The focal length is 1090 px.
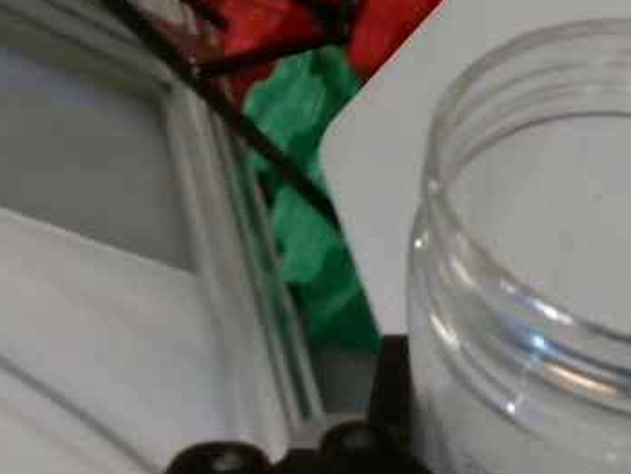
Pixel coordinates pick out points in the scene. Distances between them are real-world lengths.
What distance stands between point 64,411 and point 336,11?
446 mm

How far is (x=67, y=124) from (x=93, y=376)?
1.017ft

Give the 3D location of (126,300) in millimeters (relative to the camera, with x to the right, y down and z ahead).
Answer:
(-168, 56, 988)

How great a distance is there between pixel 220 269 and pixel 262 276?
4.3 centimetres

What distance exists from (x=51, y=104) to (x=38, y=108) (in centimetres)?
1.9

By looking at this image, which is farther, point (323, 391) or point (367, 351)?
point (367, 351)

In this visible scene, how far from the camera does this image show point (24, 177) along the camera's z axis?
100.8 cm

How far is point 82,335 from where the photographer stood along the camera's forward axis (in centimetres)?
92.4

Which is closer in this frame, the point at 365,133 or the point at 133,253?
the point at 365,133

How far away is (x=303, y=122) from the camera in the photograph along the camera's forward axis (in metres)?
1.066

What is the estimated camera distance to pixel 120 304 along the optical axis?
3.217 feet

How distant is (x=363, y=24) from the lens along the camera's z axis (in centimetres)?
104.2

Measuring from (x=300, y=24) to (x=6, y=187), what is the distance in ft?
1.145

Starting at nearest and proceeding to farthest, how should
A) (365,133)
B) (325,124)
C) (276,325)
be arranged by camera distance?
1. (365,133)
2. (276,325)
3. (325,124)

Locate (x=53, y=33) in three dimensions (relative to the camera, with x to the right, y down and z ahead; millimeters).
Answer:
(-274, -214, 1163)

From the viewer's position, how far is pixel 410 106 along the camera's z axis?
0.866m

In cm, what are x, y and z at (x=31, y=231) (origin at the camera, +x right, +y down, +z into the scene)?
(-24.5, -0.5, 96.6)

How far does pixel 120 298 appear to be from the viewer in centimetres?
98.6

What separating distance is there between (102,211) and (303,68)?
244mm

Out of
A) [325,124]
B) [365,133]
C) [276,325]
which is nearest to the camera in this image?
[365,133]

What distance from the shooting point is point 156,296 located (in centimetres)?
102.0

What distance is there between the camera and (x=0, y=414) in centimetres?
81.7
